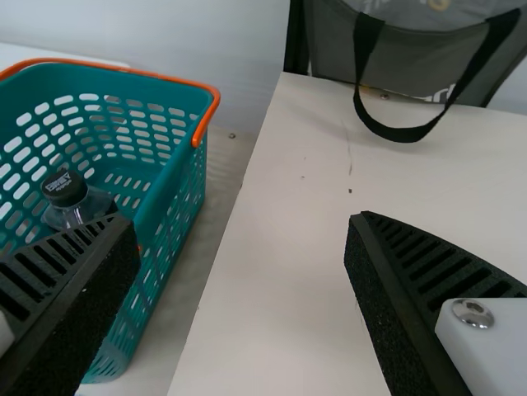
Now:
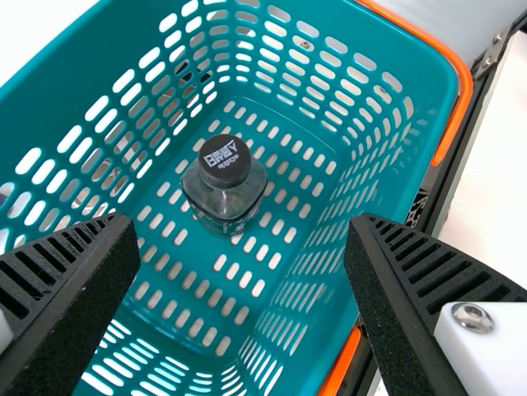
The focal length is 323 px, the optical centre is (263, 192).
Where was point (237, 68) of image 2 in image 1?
[104, 147]
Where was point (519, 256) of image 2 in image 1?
[298, 196]
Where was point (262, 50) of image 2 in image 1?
[115, 128]
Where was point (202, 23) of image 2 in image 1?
[58, 118]
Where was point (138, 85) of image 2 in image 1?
[7, 165]
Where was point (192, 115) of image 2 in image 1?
hidden
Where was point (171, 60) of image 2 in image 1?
[36, 145]
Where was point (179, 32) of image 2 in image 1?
[37, 125]
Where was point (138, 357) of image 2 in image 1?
hidden
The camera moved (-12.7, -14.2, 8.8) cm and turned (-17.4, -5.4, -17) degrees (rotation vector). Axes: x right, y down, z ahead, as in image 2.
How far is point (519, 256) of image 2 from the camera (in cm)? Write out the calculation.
Same point in image 1: (298, 196)
Lens distortion: small
Without the rotation = (298, 196) rotated by (17.4, 5.4, 17) degrees = (343, 112)
Parallax in x = 343 − 519 = -176 px
Pixels from centre = 343 − 263 = 80 px
Depth = (focal length × move right − pixels from centre × move ahead) ÷ parallax = (323 × (-12.7) − 80 × 8.8) ÷ (-176) = (-4102.1 − 704) ÷ (-176) = -4806.1 ÷ (-176) = 27.3 cm
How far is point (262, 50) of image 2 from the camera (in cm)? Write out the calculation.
Same point in image 1: (115, 128)
Lens distortion: small
Without the rotation = (115, 128) rotated by (17.4, 5.4, 17) degrees = (176, -20)
Parallax in x = 176 − 262 = -86 px
Pixels from centre = 176 − 263 = -87 px
Depth = (focal length × move right − pixels from centre × move ahead) ÷ parallax = (323 × (-12.7) − (-87) × 8.8) ÷ (-86) = (-4102.1 − (-765.6)) ÷ (-86) = -3336.5 ÷ (-86) = 38.8 cm
